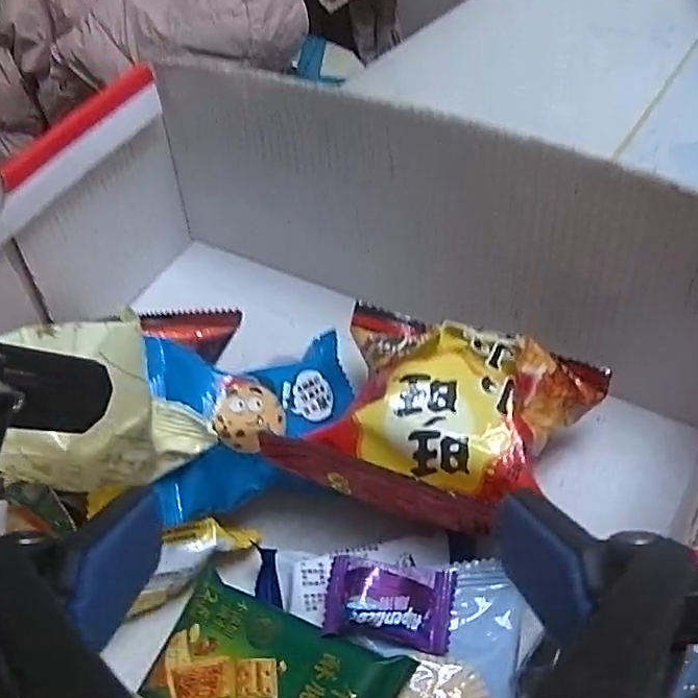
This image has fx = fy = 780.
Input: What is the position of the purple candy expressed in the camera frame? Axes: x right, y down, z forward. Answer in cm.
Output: 1.6, 8.5, 22.0
